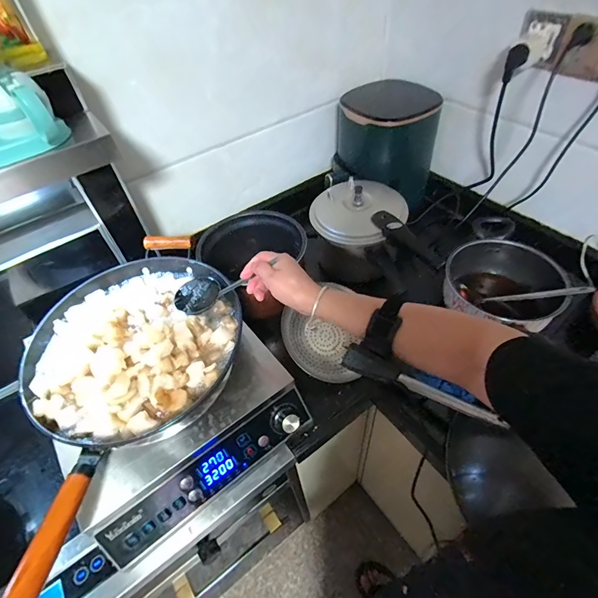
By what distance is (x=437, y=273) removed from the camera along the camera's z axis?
72.4 cm

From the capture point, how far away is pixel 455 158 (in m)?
0.969

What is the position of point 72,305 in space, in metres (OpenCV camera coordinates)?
(-0.406, 0.011, 0.639)

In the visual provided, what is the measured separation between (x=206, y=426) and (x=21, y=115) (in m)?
0.476

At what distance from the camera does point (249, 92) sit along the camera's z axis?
808mm

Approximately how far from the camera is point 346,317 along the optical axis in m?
0.462

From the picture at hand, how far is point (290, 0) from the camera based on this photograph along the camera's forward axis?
29.52 inches

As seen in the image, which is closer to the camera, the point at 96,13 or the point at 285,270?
the point at 285,270

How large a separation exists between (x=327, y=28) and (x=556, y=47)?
0.478 meters

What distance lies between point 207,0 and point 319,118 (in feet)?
1.203

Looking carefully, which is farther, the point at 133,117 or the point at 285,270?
the point at 133,117

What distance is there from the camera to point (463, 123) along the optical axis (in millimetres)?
903

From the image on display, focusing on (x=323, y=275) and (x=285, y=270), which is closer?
(x=285, y=270)

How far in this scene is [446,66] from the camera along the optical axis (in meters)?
0.935

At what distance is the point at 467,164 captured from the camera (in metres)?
0.950

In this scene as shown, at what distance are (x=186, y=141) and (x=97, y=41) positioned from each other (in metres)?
0.225

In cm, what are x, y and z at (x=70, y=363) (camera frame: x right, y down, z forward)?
(-34.1, 9.7, 53.3)

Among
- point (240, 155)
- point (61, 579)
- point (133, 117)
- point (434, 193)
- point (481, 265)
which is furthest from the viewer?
point (434, 193)

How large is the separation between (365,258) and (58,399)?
0.615 m

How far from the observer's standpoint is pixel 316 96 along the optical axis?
2.938ft

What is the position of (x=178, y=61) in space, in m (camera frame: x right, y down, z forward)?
(-0.236, -0.463, 0.695)

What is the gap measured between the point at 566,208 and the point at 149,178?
94.5 cm

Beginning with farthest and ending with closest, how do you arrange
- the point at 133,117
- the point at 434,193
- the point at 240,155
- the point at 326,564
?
the point at 326,564
the point at 434,193
the point at 240,155
the point at 133,117
